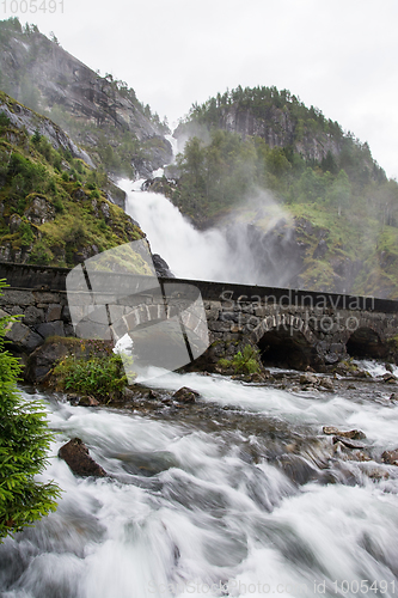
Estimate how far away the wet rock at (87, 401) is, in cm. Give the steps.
Endpoints: (78, 401), (99, 402)
Physical span ≈ 34.9 cm
Span in pixels = √((99 - 78)² + (402 - 401)²) = 21 px
Focal length ≈ 360 px
Distance = focal length · physical span / span in pixels = 360 · 34.9 / 21 = 598.3 cm
